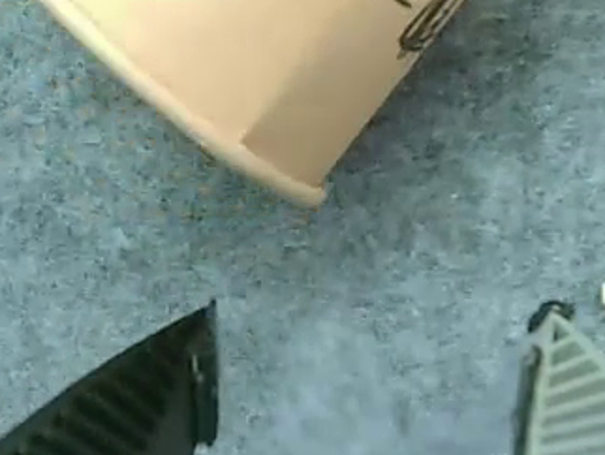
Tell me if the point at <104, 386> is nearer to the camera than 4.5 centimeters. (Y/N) N
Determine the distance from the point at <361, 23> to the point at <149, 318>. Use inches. ~4 inches
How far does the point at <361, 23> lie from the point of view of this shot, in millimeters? ~112 millimeters
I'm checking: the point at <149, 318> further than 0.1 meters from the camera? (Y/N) Y
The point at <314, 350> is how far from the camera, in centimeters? ~18 centimeters
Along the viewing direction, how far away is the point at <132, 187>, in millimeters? ~181 millimeters
